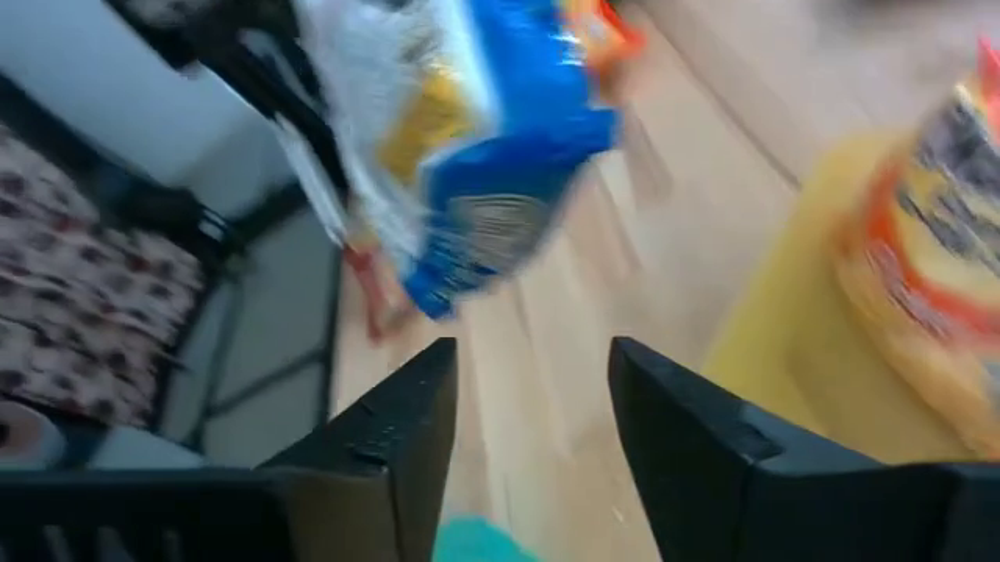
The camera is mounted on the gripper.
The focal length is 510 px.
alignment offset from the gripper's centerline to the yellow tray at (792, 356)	Right: 5.4 in and down: 2.7 in.
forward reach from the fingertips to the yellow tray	4.9 in.
